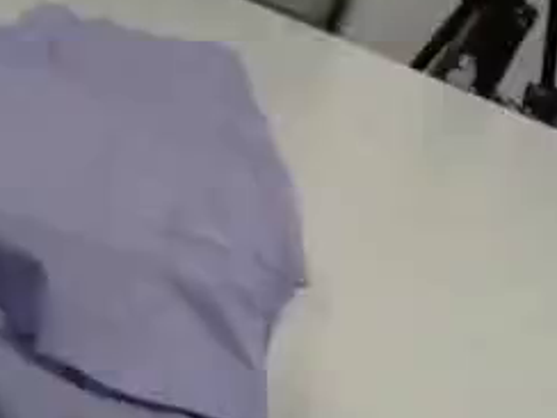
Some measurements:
Say the depth of the surface at (172, 298). Round it.
Answer: 13 in, roughly.
Say the depth of the surface at (149, 261). Round it.
Answer: 14 in, roughly.
Say the depth of the surface at (320, 158). Round it.
Answer: 20 in, roughly.
